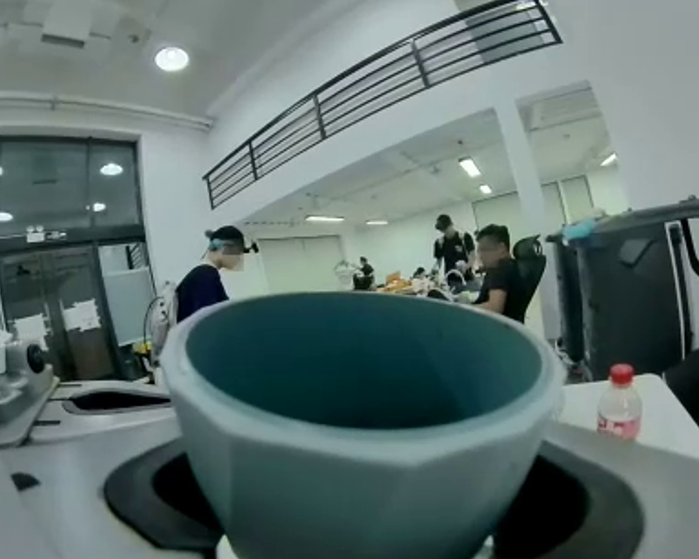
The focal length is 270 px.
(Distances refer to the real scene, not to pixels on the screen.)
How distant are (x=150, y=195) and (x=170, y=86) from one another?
2.342m

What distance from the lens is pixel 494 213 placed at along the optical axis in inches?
234.44

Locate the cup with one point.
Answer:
(355,432)

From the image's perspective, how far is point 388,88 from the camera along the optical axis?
297.2 cm

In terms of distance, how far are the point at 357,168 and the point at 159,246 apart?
12.977 ft

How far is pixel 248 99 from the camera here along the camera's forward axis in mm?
4507

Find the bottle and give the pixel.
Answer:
[616,401]

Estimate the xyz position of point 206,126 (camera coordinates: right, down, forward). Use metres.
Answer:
(-3.188, -3.391, 5.297)

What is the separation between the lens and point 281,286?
22.469 feet

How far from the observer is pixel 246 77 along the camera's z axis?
14.205 ft

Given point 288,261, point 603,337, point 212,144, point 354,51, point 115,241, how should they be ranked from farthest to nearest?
point 288,261 > point 212,144 > point 115,241 > point 354,51 > point 603,337

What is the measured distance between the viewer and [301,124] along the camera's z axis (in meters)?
3.823

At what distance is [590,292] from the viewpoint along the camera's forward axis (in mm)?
999

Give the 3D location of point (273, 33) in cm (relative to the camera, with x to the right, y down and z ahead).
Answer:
(-128.3, -406.8, 359.7)

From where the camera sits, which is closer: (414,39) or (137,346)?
(414,39)

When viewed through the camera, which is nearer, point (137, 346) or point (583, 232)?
point (583, 232)

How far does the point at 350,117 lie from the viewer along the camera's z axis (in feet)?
10.998

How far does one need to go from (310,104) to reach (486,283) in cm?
363.0

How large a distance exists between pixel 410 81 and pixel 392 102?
34.8 centimetres
